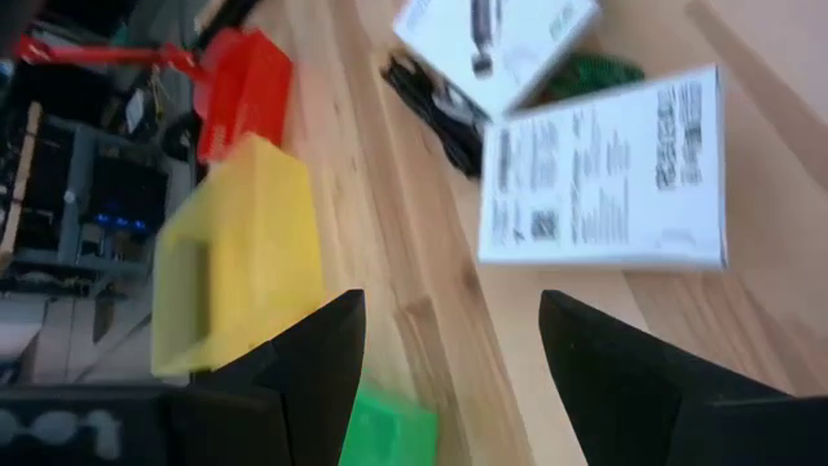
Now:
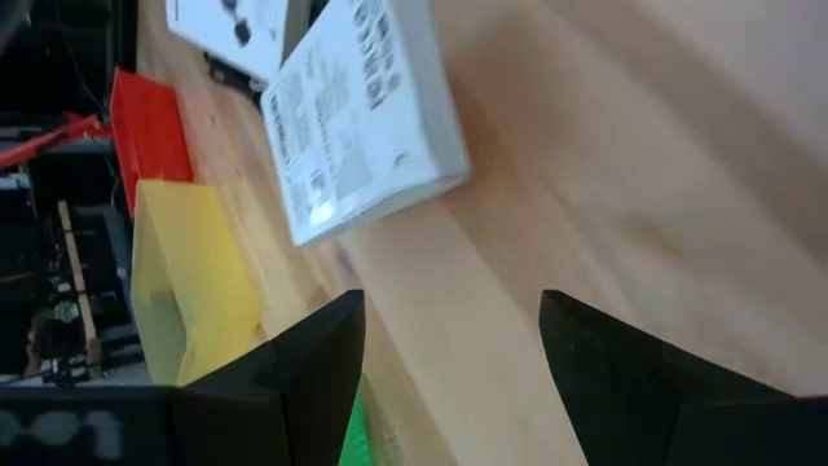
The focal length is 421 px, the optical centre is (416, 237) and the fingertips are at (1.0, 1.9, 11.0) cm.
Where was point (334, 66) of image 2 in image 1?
[613, 138]
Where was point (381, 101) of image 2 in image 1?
[674, 188]
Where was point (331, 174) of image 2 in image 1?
[573, 218]
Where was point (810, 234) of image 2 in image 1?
out of view
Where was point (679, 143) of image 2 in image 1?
out of view
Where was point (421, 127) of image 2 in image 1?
[718, 222]
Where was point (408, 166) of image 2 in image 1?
[686, 244]
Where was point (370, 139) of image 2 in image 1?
[642, 208]
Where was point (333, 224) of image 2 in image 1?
[549, 259]
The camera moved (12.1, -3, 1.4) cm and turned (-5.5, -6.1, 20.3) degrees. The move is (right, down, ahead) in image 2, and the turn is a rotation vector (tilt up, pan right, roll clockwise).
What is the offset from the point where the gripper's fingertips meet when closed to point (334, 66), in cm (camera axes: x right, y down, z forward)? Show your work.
In image 1: (613, 138)
Lens distortion: small
Corrected for the turn = (613, 138) rotated by (5.5, 6.1, -20.3) degrees = (619, 11)
Disparity in x = 619 - 334 = 285 px
Pixels from centre = 619 - 416 = 203 px
Depth = (focal length · move right - pixels from centre · move ahead) / disparity = (421 · 12.1 - 203 · 1.4) / 285 = (5094.1 - 284.2) / 285 = 4809.9 / 285 = 16.9 cm
Right of the camera = (x - centre x) · depth / focal length = (334 - 416) · 16.9 / 421 = -3.3 cm
Down from the camera = (y - centre y) · depth / focal length = (66 - 237) · 16.9 / 421 = -6.9 cm
From the fingertips = (right, down, depth) - fingertips = (-3.3, -6.9, 16.9) - (1.0, 1.9, 11.0) = (-4.3, -8.8, 5.9) cm
Is that point where the fingertips would close? no
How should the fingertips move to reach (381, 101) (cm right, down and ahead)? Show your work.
In image 1: (674, 188)
Lens distortion: small
Corrected for the turn = (674, 188) rotated by (5.5, 6.1, -20.3) degrees = (703, 38)
Disparity in x = 703 - 381 = 322 px
Pixels from centre = 703 - 416 = 287 px
Depth = (focal length · move right - pixels from centre · move ahead) / disparity = (421 · 12.1 - 287 · 1.4) / 322 = (5094.1 - 401.8) / 322 = 4692.3 / 322 = 14.6 cm
Right of the camera = (x - centre x) · depth / focal length = (381 - 416) · 14.6 / 421 = -1.2 cm
Down from the camera = (y - centre y) · depth / focal length = (101 - 237) · 14.6 / 421 = -4.7 cm
From the fingertips = (right, down, depth) - fingertips = (-1.2, -4.7, 14.6) - (1.0, 1.9, 11.0) = (-2.2, -6.6, 3.6) cm
Is that point where the fingertips would close? no
